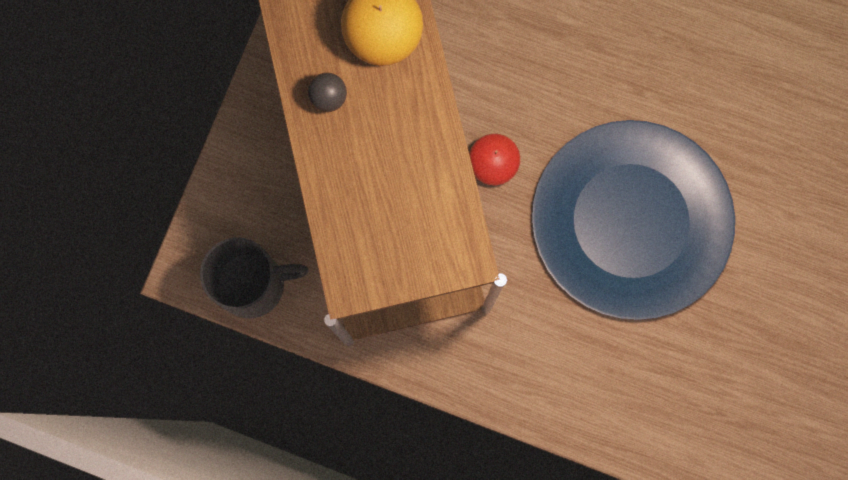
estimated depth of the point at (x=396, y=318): 137 centimeters
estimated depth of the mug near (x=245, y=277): 139 centimeters
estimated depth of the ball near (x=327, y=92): 111 centimeters
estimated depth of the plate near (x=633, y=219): 140 centimeters
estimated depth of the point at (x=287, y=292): 139 centimeters
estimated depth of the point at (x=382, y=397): 220 centimeters
